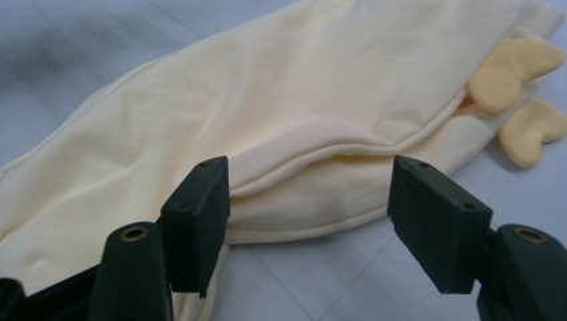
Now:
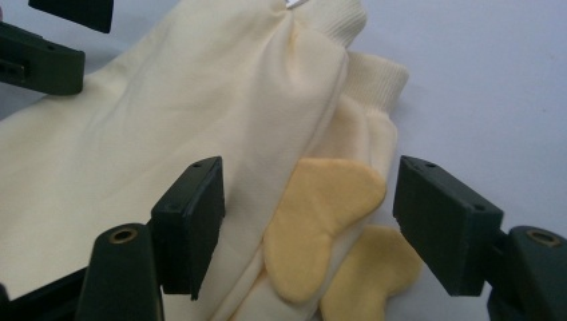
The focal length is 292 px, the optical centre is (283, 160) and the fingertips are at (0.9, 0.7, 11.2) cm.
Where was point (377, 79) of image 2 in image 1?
[543, 15]
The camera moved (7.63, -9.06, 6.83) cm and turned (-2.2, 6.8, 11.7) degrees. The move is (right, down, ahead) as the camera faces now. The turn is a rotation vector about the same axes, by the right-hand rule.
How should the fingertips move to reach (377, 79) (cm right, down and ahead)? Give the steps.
Match in image 1: (543, 15)
Lens distortion: small
With the camera's turn undone = (543, 15) rotated by (2.2, -6.8, -11.7) degrees = (459, -30)
Parallax in y = -30 − 79 = -109 px
Pixels from centre = -30 − 160 = -190 px
Depth = (focal length × move down − pixels from centre × move ahead) / parallax = (292 × (-9.06) − (-190) × 6.83) / (-109) = (-2645.52 − (-1297.7)) / (-109) = -1347.82 / (-109) = 12.4 cm
Right of the camera = (x − centre x) × depth / focal length = (377 − 283) × 12.4 / 292 = 4.0 cm
Down from the camera = (y − centre y) × depth / focal length = (79 − 160) × 12.4 / 292 = -3.4 cm
Offset = (right, down, depth) − fingertips = (4.0, -3.4, 12.4) − (0.9, 0.7, 11.2) = (3.1, -4.1, 1.2) cm
Is that point where the fingertips would close? no
